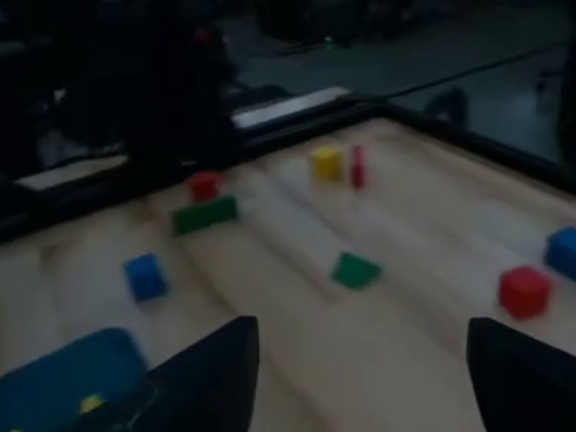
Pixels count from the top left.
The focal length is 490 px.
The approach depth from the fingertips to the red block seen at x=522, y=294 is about 25.5 centimeters.
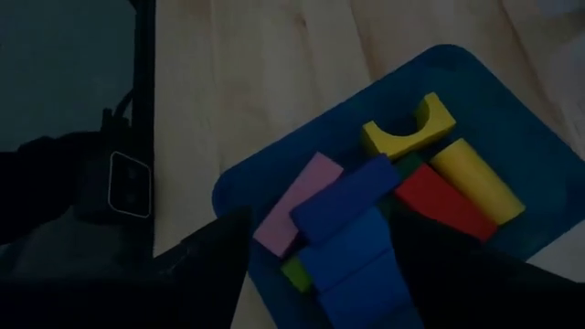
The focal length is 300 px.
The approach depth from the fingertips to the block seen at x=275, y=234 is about 6.2 centimeters.
